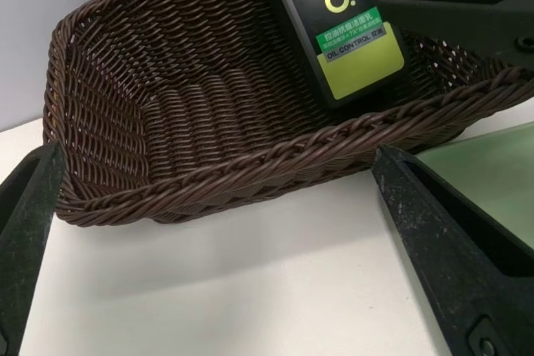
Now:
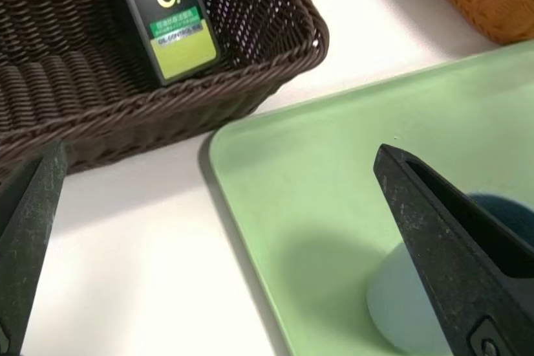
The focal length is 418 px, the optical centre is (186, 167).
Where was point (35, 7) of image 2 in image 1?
[191, 28]
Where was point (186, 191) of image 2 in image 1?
[365, 238]
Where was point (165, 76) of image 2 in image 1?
[337, 97]
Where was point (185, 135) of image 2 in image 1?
[361, 167]
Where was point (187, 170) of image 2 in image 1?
[366, 211]
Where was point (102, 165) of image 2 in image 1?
[262, 200]
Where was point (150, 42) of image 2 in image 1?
[317, 58]
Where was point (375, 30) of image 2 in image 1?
out of view
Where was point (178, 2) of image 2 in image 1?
[352, 5]
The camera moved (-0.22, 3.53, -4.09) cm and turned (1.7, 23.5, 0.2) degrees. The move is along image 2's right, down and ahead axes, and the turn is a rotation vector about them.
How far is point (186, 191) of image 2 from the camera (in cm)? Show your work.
Same point in image 1: (365, 238)
Lens distortion: small
Corrected for the turn = (365, 238) rotated by (-1.7, -23.5, -0.2) degrees = (184, 244)
Parallax in y = 244 − 191 = 53 px
Pixels from centre = 244 − 167 = 77 px
Depth = (focal length × move down − pixels from centre × move ahead) ÷ parallax = (418 × 3.53 − 77 × (-4.09)) ÷ 53 = (1475.54 − (-314.93)) ÷ 53 = 1790.47 ÷ 53 = 33.8 cm
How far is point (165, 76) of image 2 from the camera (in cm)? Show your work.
Same point in image 1: (337, 97)
Lens distortion: small
Corrected for the turn = (337, 97) rotated by (-1.7, -23.5, -0.2) degrees = (159, 113)
Parallax in y = 113 − 76 = 37 px
Pixels from centre = 113 − 167 = -54 px
Depth = (focal length × move down − pixels from centre × move ahead) ÷ parallax = (418 × 3.53 − (-54) × (-4.09)) ÷ 37 = (1475.54 − 220.86) ÷ 37 = 1254.68 ÷ 37 = 33.9 cm
